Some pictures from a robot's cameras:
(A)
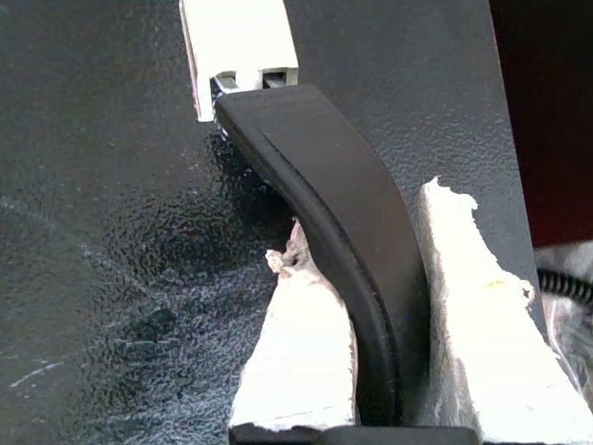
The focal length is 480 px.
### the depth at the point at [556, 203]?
296mm.

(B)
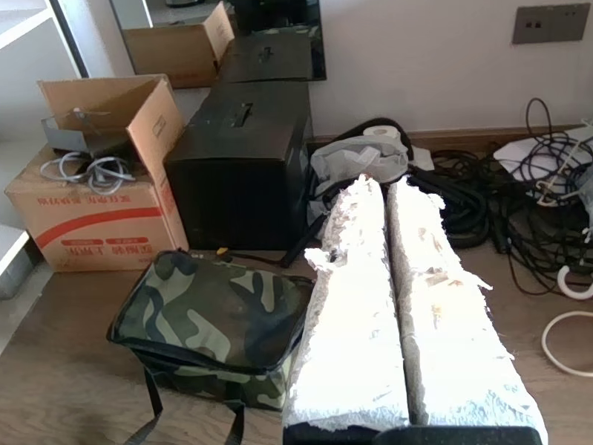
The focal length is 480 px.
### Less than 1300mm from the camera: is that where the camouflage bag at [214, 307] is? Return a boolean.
True

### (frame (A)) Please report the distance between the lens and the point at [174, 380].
127mm.

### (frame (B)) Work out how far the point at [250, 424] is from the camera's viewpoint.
806mm.

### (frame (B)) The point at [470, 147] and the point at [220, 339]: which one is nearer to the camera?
The point at [220, 339].

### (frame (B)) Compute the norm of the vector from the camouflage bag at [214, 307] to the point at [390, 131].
743mm.

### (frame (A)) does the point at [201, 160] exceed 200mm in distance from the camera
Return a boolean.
False

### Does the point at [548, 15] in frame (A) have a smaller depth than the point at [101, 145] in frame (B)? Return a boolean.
True

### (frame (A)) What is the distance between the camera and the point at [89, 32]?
135mm.

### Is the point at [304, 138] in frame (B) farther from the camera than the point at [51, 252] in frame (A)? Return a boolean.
True

